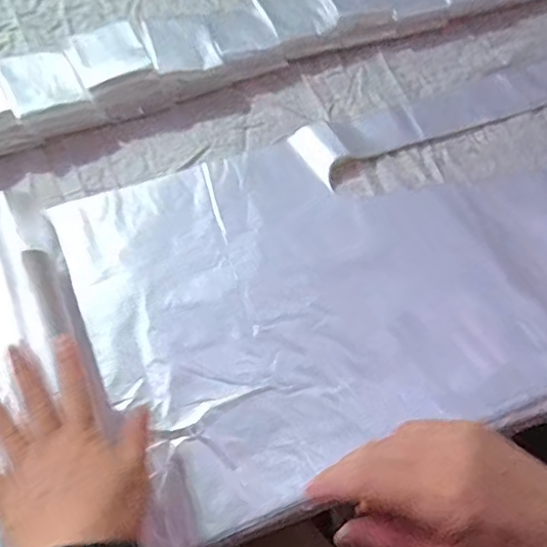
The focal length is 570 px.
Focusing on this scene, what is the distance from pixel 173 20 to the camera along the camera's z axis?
0.580 m

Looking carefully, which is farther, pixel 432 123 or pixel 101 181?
pixel 432 123

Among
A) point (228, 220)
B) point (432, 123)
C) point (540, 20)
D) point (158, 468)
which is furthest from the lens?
point (540, 20)

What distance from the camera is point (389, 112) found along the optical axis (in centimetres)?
57.5

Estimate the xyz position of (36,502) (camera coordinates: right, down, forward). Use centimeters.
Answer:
(-13.6, 13.3, 31.6)

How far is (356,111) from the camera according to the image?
1.881ft

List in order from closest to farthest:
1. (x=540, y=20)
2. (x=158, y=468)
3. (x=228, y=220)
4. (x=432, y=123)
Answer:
1. (x=158, y=468)
2. (x=228, y=220)
3. (x=432, y=123)
4. (x=540, y=20)

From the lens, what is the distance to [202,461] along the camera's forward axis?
1.339 feet

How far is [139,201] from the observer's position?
0.507 meters

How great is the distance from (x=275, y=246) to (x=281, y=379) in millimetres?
119

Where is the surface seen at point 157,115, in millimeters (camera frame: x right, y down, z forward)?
(-111, -146, 549)

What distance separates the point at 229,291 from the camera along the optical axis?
1.550 feet

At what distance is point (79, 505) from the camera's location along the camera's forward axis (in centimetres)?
32.1

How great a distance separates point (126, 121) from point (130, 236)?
0.124 meters

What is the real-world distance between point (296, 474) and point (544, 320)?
0.805ft

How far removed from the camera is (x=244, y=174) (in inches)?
20.87

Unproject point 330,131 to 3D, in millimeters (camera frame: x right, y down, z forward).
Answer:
(54, -132, 556)

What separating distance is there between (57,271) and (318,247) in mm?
216

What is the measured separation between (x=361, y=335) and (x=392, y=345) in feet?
0.087

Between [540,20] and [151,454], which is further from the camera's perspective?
[540,20]

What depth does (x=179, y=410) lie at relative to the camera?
16.70 inches

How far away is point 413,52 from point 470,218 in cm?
20.1

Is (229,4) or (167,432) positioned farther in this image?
(229,4)
